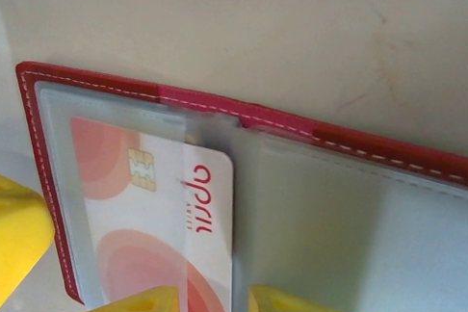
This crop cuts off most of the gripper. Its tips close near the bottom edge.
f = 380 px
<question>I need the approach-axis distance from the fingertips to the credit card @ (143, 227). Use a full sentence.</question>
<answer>Ignoring sideways offset, the credit card @ (143, 227) is ahead of the fingertips along the gripper's pointing direction by 2.2 cm.</answer>
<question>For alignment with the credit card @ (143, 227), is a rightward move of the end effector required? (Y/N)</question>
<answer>N</answer>
